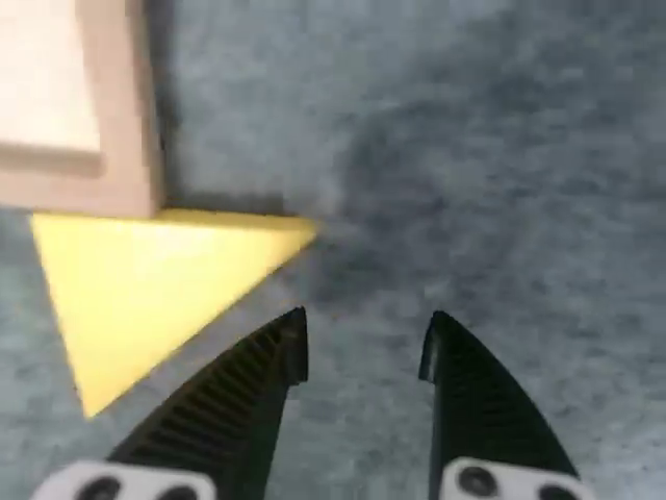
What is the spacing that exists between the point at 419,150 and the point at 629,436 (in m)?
0.113

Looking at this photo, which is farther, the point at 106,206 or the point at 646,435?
the point at 646,435

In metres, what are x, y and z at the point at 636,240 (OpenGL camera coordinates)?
(0.071, 0.001, -0.109)

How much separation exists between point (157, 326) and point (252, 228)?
4.2 centimetres

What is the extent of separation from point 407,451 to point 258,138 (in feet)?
0.365

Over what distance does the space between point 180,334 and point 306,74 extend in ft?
0.252

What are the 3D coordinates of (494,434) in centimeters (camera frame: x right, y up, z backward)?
(3.0, -3.4, -8.4)

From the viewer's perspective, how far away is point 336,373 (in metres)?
0.139

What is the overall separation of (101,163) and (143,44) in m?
0.028

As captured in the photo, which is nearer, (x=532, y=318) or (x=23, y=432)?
(x=532, y=318)

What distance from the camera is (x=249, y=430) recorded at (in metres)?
0.086

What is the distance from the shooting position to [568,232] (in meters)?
0.110

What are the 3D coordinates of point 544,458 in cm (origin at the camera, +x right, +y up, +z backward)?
(3.6, -3.6, -7.9)

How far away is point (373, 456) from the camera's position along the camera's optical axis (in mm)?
157

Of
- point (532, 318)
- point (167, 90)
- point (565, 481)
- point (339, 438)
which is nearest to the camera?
point (565, 481)

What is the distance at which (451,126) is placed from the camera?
9.9 centimetres

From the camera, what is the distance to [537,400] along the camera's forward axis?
0.454 ft

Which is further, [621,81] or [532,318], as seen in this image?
[532,318]

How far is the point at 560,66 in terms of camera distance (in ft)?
0.300

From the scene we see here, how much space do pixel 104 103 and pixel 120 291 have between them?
0.049 m

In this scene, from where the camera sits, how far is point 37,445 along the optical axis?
0.556 feet

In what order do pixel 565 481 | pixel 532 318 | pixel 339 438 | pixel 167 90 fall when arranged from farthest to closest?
pixel 339 438 → pixel 532 318 → pixel 167 90 → pixel 565 481

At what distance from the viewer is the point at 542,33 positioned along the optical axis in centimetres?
8.9
